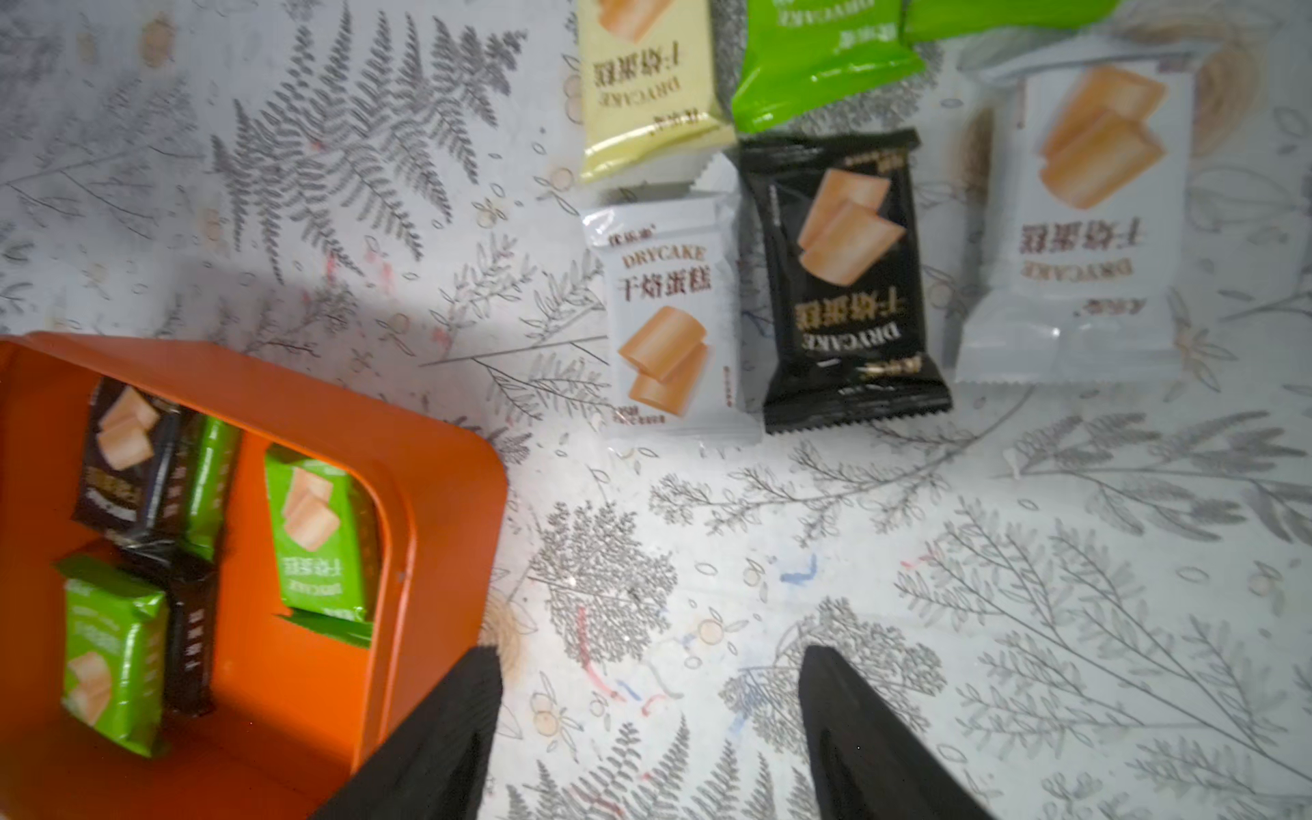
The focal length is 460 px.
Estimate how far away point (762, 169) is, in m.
0.146
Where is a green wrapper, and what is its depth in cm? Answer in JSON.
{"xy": [321, 508], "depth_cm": 18.7}
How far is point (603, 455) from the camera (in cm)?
17.7
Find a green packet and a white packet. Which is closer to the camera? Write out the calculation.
Green packet: at (116, 605), depth ≈ 19.3 cm
White packet: at (663, 246), depth ≈ 15.0 cm
Compare the depths: 15.0 < 19.3
Closer to the camera: white packet
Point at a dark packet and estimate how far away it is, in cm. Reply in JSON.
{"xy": [831, 189], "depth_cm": 14.0}
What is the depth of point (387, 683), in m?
0.142
